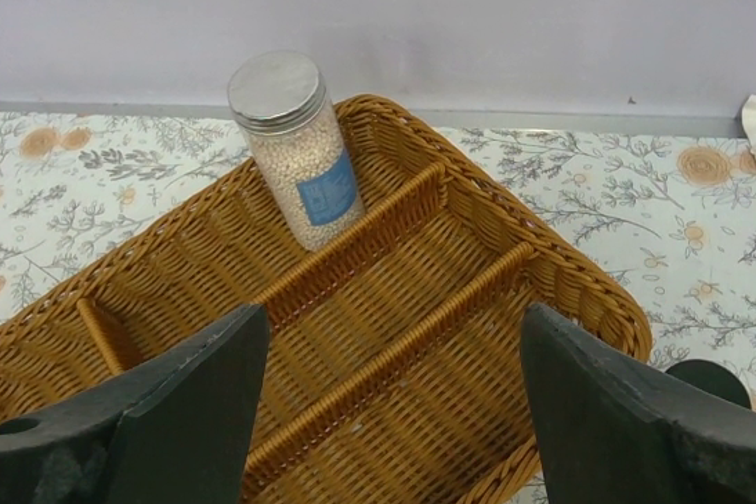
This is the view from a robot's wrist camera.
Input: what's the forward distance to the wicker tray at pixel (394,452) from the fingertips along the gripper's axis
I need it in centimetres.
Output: 6.0 centimetres
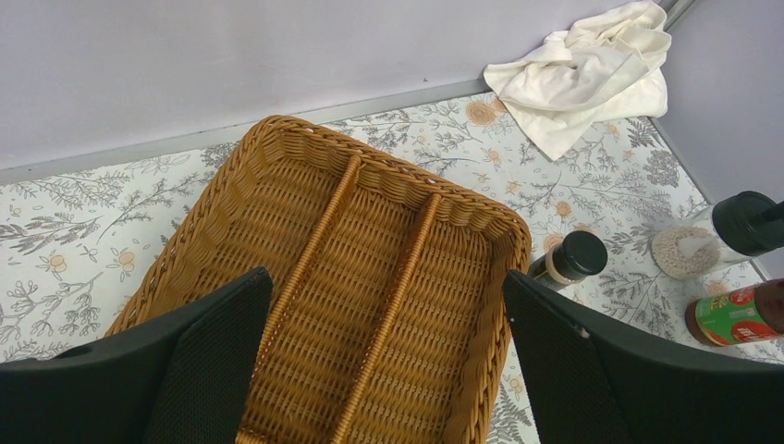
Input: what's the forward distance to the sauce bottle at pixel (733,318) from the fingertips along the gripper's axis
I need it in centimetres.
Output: 10.6 centimetres
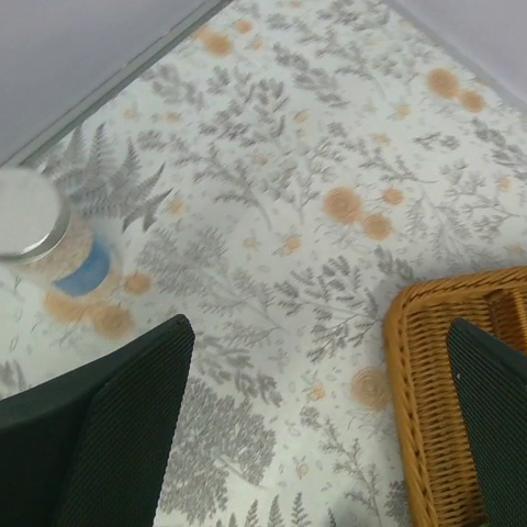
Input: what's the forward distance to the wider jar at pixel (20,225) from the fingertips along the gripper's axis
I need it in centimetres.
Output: 11.4 centimetres
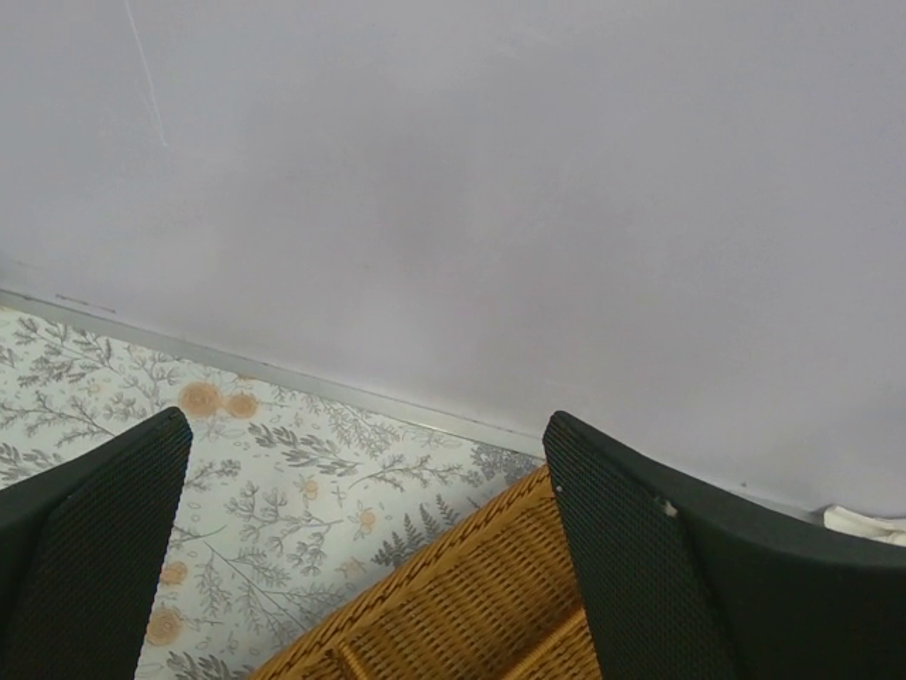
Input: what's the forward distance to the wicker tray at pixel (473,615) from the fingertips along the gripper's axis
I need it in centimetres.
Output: 6.9 centimetres
